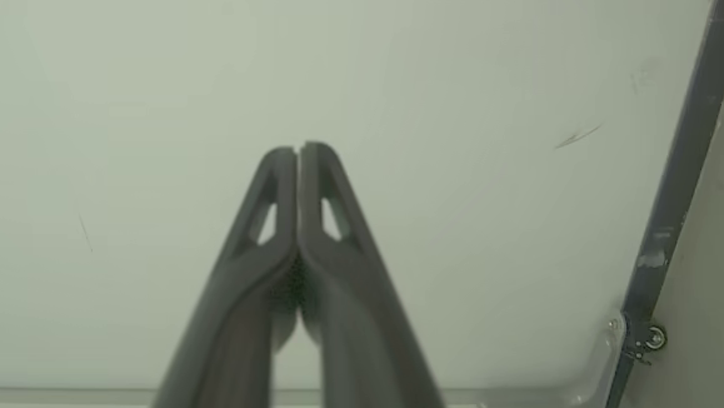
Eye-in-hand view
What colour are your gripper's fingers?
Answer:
Dark grey
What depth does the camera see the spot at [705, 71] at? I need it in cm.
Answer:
~87.1 centimeters
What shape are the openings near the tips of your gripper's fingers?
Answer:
Roughly triangular
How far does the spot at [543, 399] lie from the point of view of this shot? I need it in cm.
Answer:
~118.1 centimeters
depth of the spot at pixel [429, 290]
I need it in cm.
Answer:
~104.9 centimeters
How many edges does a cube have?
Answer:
12 edges
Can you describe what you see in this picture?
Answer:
Your two grey gripper fingers are closed together in front of a pale, lightly scratched flat surface, with a dark strip and a small metal fitting at the right.
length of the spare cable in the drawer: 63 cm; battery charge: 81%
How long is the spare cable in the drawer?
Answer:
63 cm
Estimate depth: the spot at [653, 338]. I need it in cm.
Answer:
~107.9 centimeters
